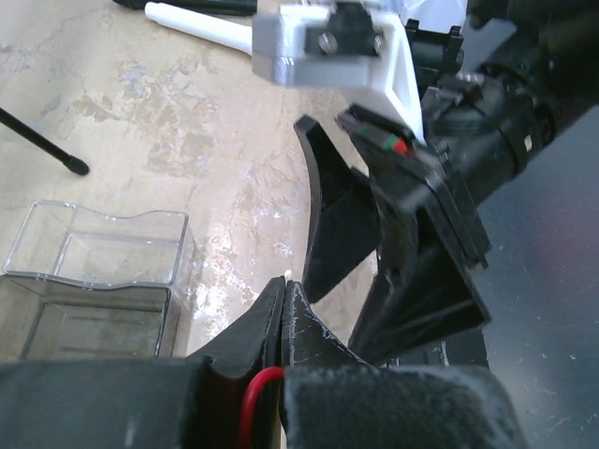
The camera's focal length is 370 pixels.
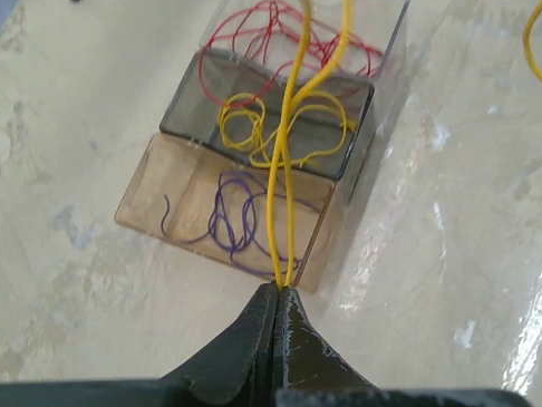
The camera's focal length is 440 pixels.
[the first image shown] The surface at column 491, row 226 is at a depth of 18.4 inches.
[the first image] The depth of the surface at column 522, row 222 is 18.6 inches.
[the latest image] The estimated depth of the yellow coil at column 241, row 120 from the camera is 16.0 inches.
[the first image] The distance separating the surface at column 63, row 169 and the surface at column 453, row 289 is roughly 19.2 inches.
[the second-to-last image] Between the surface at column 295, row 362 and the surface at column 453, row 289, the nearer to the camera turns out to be the surface at column 295, row 362.
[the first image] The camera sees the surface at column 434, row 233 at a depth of 5.6 inches.
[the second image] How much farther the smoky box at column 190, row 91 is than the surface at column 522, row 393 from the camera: 4.0 inches.
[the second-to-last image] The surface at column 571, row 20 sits 5.6 inches from the camera.
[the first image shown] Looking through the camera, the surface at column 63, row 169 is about 18.2 inches away.
